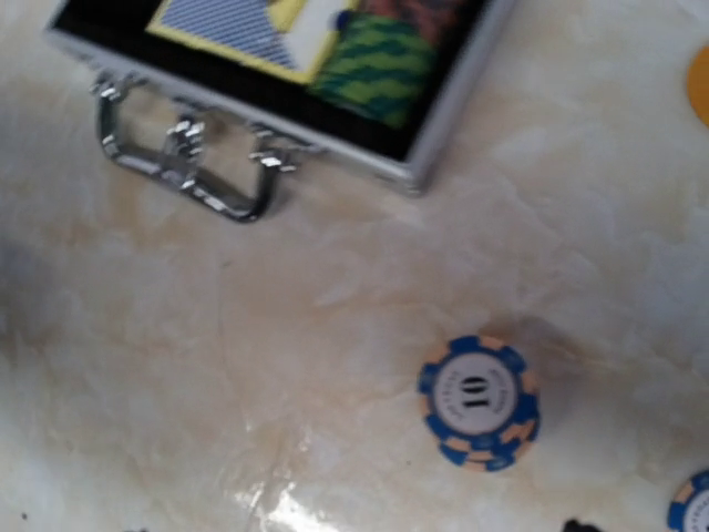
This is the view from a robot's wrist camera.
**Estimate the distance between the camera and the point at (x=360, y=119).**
In camera coordinates, the point at (x=360, y=119) has a depth of 20.6 centimetres.

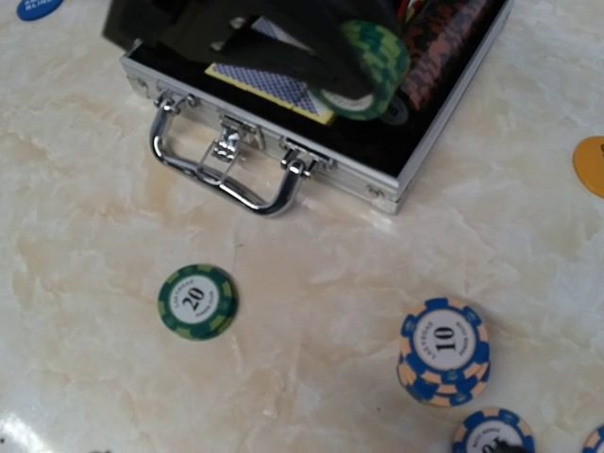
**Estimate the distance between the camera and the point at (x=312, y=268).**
In camera coordinates, the point at (x=312, y=268) has a depth of 25.7 centimetres.

